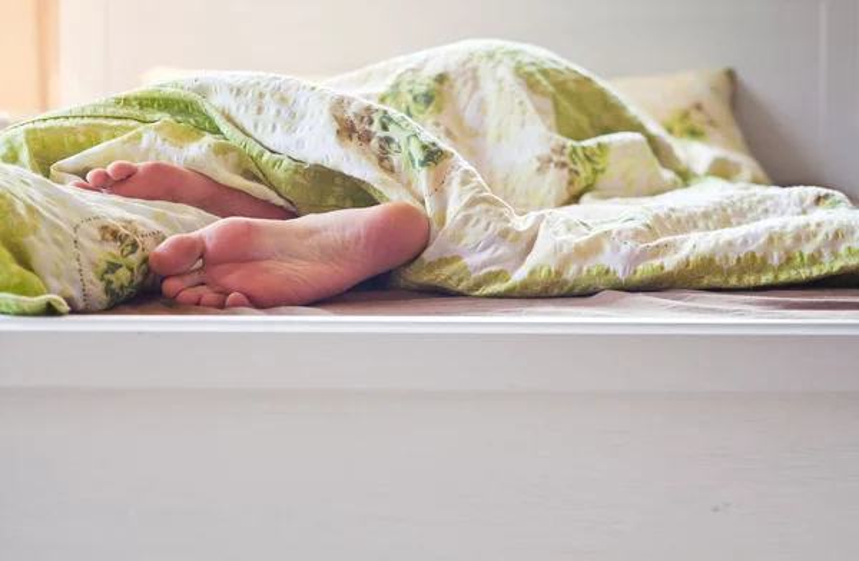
| the pillow located at <659, 102> span (m) | 0.68 |
| the pillow located at <659, 102> distance to camera (m) | 1.68 |
